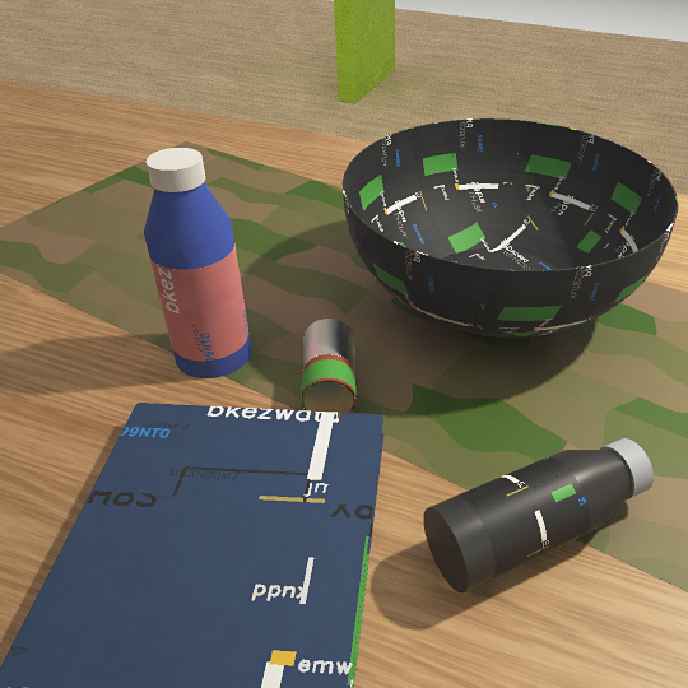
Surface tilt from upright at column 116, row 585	90°
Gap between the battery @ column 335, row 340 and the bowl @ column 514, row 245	3.5 centimetres
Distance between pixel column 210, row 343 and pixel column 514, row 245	26.1 centimetres
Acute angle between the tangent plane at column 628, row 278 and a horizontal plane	82°
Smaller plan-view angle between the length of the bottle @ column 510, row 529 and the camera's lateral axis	24°
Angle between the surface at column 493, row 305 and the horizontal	77°
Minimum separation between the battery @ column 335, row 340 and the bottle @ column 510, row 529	9.9 centimetres
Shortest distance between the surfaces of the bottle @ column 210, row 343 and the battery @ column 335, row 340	3.8 centimetres
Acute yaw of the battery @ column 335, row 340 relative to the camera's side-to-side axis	89°
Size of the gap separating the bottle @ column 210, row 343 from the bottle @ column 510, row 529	18.1 centimetres
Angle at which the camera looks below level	39°
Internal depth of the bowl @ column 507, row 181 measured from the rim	8.7 centimetres
